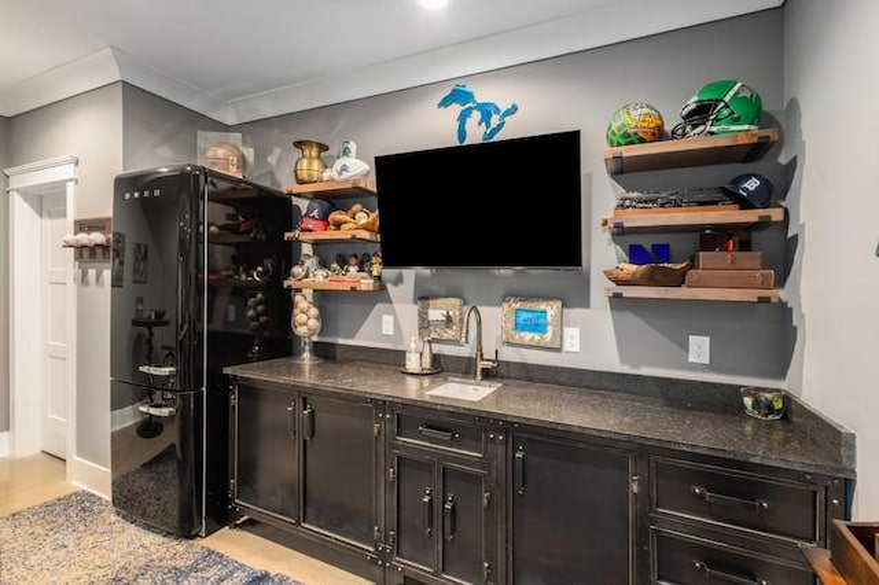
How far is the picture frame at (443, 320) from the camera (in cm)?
257.6
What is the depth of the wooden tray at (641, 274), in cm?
183.2
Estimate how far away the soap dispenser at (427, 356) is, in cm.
252.0
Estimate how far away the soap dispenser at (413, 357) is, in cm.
250.6
